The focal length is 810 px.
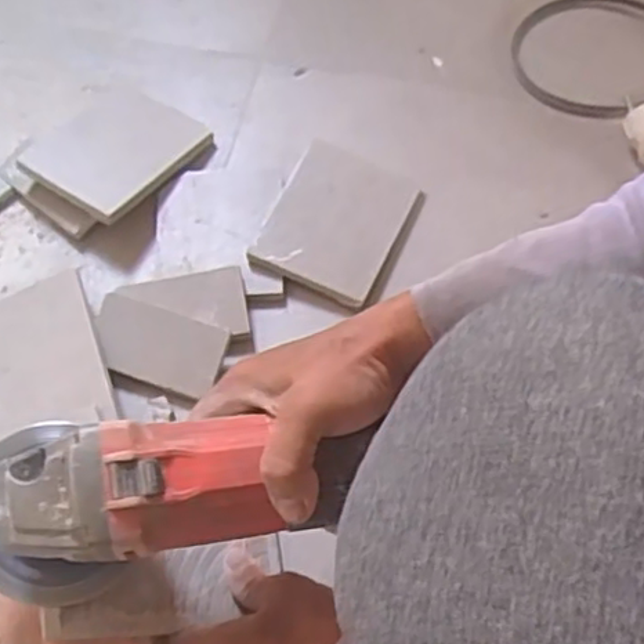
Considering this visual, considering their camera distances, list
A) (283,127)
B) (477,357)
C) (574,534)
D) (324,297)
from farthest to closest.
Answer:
(283,127) → (324,297) → (477,357) → (574,534)

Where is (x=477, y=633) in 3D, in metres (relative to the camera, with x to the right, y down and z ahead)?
(0.028, 0.056, 0.139)

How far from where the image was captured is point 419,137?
2.244 feet

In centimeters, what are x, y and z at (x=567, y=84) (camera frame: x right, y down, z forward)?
(19.8, -18.4, 70.5)

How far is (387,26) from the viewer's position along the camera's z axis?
742mm

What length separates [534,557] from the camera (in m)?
0.14

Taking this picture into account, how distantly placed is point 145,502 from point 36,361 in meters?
0.23

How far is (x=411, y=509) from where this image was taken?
6.25 inches

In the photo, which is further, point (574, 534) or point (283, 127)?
point (283, 127)

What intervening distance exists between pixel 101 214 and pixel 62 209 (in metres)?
0.04

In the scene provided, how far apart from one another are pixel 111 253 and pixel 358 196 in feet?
0.62

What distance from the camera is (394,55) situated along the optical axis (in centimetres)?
72.6

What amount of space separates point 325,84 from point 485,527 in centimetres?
60.7

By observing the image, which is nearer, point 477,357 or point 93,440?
point 477,357

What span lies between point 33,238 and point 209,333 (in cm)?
16.9

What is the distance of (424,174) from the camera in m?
0.67

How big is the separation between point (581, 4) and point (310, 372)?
20.09 inches

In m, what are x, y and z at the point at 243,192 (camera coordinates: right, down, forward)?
(-0.059, -0.092, 0.641)

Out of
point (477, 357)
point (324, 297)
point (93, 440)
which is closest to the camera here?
point (477, 357)

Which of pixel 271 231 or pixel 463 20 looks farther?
pixel 463 20

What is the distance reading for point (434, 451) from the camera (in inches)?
6.27

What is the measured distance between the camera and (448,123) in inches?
27.30

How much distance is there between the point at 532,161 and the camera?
0.68m
